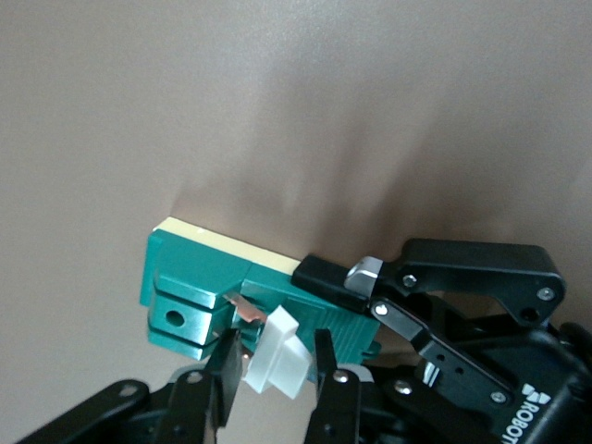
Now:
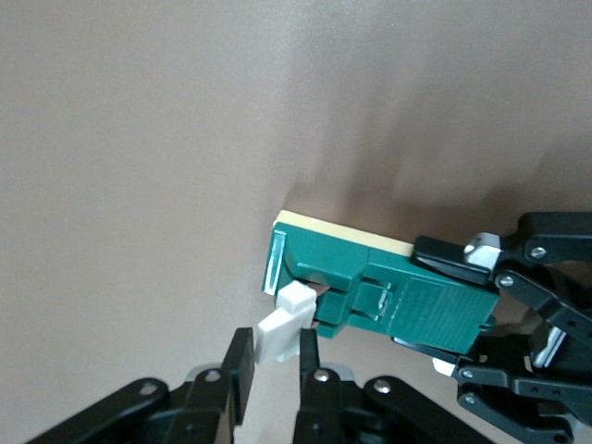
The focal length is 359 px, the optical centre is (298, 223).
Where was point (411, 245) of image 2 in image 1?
[298, 263]
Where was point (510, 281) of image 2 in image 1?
[384, 310]
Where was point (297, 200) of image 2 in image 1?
[186, 207]
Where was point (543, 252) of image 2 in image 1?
[414, 280]
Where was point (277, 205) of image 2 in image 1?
[163, 211]
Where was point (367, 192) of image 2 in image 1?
[256, 205]
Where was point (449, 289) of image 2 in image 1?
[328, 313]
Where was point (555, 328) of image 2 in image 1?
[429, 361]
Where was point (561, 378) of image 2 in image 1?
hidden
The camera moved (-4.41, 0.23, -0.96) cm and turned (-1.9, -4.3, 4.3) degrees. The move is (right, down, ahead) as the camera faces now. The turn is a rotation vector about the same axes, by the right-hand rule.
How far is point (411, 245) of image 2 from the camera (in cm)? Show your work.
Match in image 1: (298, 263)
Lens distortion: small
Corrected for the turn = (298, 263) rotated by (1.9, 4.3, -4.3) degrees = (327, 250)
Disparity in x = 327 - 411 = -84 px
Pixels from centre = 327 - 298 = 29 px
Depth = (focal length × move right - pixels from centre × move ahead) / disparity = (359 × (-4.41) - 29 × (-0.96)) / (-84) = (-1583.19 - (-27.84)) / (-84) = -1555.35 / (-84) = 18.5 cm
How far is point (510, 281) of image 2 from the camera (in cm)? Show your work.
Match in image 1: (384, 310)
Lens distortion: small
Corrected for the turn = (384, 310) rotated by (1.9, 4.3, -4.3) degrees = (418, 291)
Disparity in x = 418 - 510 = -92 px
Pixels from centre = 418 - 298 = 120 px
Depth = (focal length × move right - pixels from centre × move ahead) / disparity = (359 × (-4.41) - 120 × (-0.96)) / (-92) = (-1583.19 - (-115.2)) / (-92) = -1467.99 / (-92) = 16.0 cm
